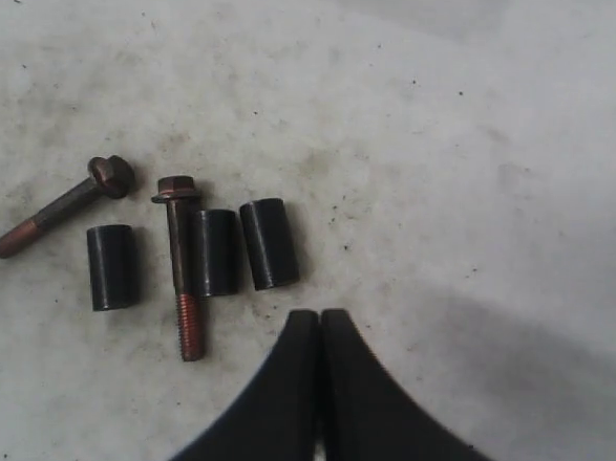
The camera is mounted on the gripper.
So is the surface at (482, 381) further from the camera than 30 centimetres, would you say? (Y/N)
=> N.
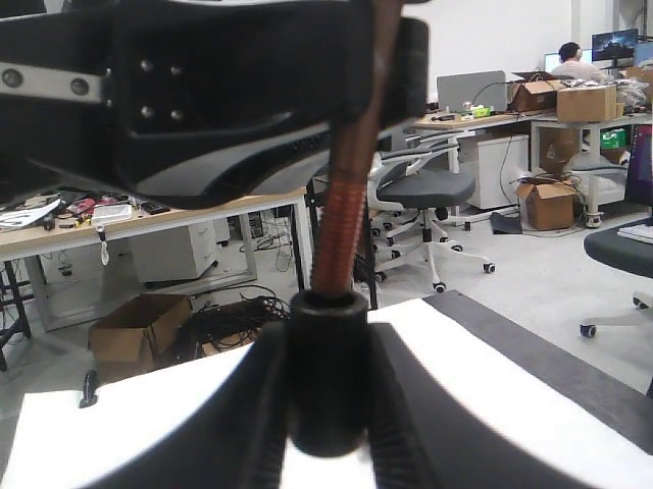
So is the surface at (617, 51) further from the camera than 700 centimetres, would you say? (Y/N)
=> N.
